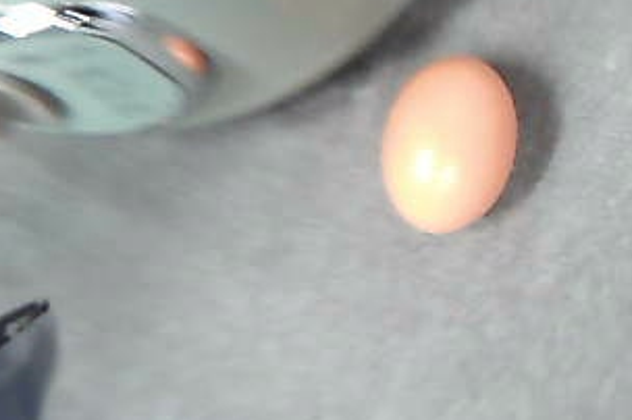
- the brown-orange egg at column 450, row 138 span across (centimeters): 4.3
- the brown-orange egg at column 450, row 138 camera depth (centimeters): 29.3
